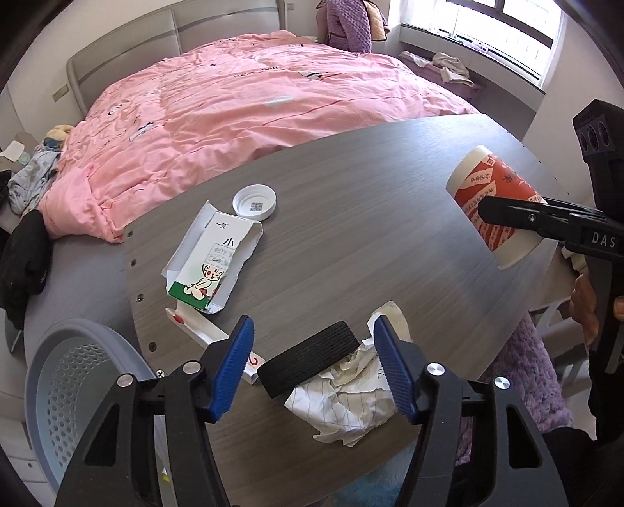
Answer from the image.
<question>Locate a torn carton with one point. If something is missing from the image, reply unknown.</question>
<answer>(211, 261)</answer>
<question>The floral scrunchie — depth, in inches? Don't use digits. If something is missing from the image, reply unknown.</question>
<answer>unknown</answer>
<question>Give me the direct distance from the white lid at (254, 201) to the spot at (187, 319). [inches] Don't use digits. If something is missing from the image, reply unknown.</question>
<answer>Five inches</answer>
